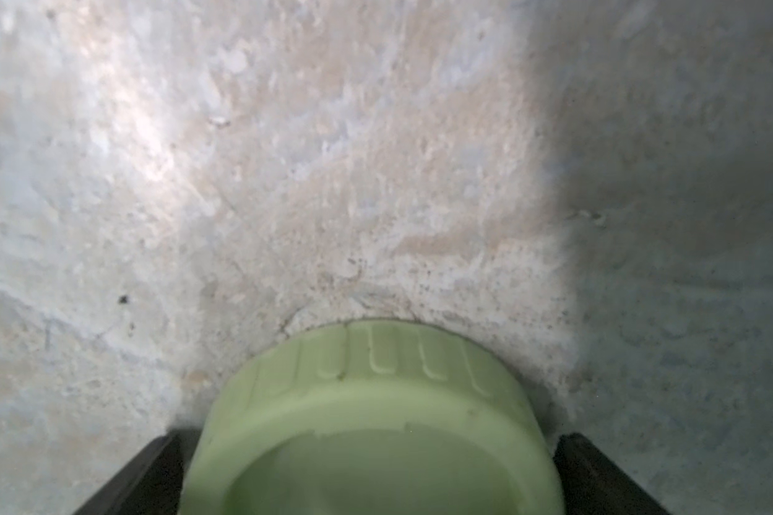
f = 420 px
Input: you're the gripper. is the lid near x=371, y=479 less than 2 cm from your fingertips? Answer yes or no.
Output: yes
